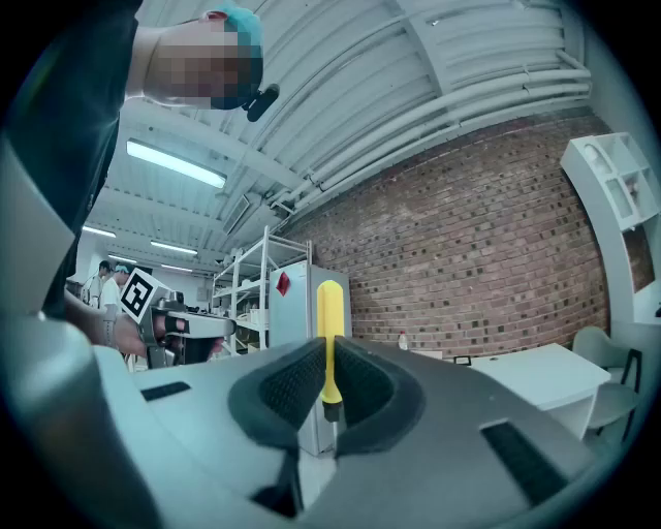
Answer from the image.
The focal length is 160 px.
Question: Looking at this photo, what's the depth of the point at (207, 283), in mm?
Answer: approx. 4693 mm

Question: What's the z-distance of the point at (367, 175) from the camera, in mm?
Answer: approx. 1580 mm

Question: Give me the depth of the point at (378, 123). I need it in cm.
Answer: approx. 126.7 cm

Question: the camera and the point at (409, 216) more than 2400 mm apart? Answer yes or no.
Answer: no

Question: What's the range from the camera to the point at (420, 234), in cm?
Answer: approx. 116.0 cm

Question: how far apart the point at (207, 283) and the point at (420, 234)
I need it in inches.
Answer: approx. 248.0 in

